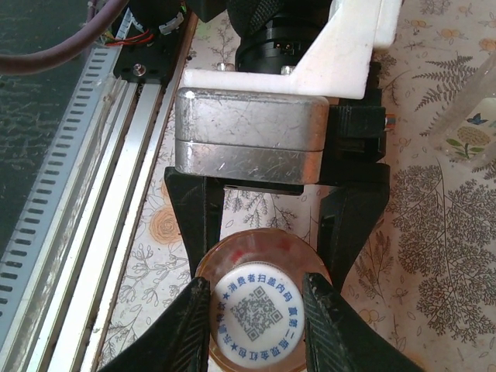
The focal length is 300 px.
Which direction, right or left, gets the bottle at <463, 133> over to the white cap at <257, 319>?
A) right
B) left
B) left
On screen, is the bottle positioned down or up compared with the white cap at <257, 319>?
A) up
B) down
A) up
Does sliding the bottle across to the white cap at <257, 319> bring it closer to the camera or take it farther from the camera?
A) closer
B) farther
A) closer
